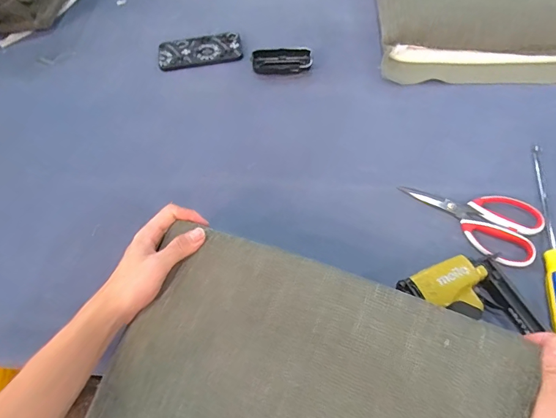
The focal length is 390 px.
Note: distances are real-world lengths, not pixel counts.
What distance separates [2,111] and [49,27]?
215 mm

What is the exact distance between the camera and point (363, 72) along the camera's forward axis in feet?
2.237

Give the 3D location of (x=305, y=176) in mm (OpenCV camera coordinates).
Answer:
(43, -50, 614)

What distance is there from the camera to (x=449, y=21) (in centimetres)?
70.0

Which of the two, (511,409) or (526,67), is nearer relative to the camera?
(511,409)

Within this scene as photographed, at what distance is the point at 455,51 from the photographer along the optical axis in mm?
699

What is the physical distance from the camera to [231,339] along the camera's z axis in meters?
0.404

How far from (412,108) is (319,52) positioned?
0.637 ft

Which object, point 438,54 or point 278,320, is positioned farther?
point 438,54

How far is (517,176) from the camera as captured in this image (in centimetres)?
58.2

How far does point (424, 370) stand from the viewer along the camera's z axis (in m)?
0.372

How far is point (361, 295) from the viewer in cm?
39.8

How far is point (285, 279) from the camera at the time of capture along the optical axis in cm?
41.5

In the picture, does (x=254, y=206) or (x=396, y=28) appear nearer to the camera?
(x=254, y=206)

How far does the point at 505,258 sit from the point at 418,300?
19.4cm

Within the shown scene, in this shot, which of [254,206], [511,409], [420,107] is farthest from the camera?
[420,107]

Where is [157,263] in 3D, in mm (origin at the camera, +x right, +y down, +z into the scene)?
(-127, 57, 411)

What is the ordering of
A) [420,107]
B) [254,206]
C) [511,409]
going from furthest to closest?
[420,107] > [254,206] > [511,409]

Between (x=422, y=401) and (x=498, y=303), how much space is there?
18.3cm

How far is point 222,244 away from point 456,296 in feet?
0.906

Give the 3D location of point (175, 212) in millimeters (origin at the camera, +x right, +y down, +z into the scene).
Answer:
(-119, 4, 457)

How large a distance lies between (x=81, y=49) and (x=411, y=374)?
2.547ft

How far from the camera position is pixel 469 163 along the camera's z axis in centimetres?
60.6
